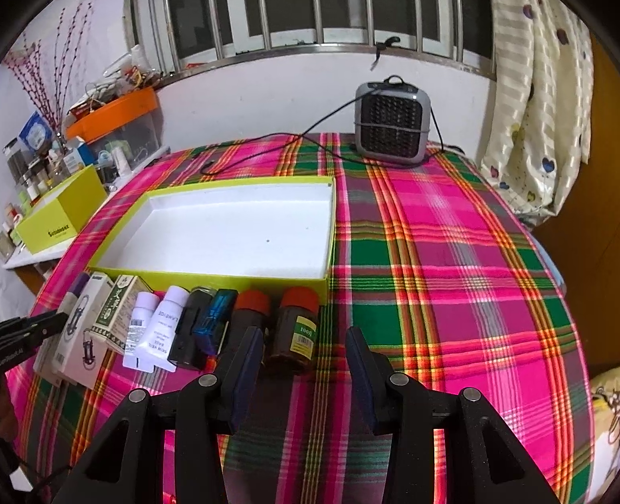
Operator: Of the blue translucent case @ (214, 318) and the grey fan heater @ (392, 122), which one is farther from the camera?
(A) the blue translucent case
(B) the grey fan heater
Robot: B
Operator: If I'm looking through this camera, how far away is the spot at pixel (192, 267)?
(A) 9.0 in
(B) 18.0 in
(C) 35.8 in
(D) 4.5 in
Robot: A
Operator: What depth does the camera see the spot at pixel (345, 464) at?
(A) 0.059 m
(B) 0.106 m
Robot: B
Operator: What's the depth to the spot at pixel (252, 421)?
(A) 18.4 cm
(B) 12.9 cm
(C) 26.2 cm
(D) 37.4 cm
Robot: B
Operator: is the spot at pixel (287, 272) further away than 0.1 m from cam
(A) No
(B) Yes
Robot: B
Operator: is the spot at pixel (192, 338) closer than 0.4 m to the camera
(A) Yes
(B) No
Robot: A
